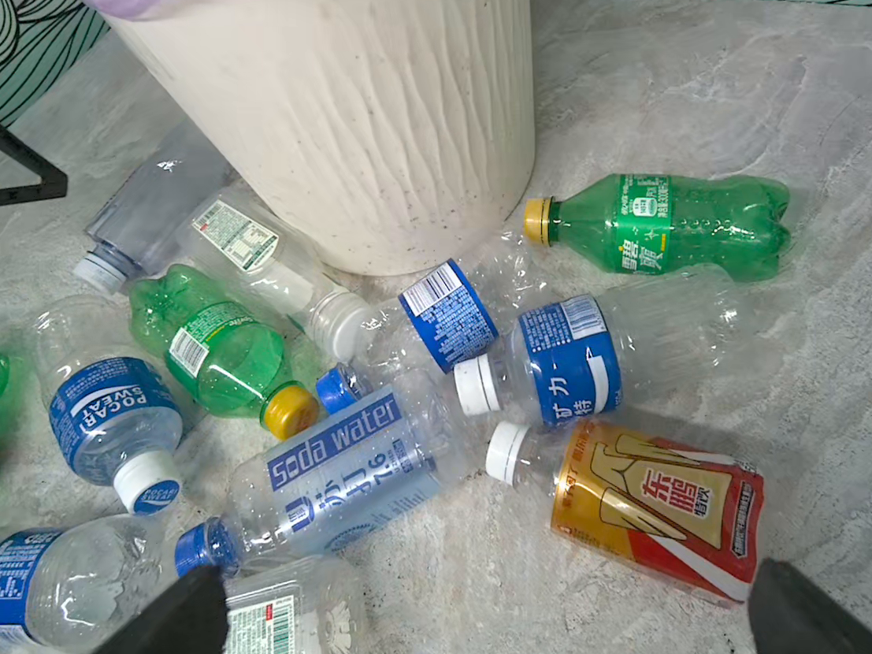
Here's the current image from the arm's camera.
Would panning the wrist camera slightly right bring the white-capped bottle at (115, 417) nearer the image centre? Answer in JSON.
Answer: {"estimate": "no"}
When adding a border on one side to centre the white cap at (146, 482), which side gets the border, right or left? Answer in JSON.
Answer: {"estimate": "left"}
If the white-capped bottle at (115, 417) must end up exactly halfway across the photo, which way does it travel, left or right? Answer in JSON.
Answer: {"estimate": "right"}
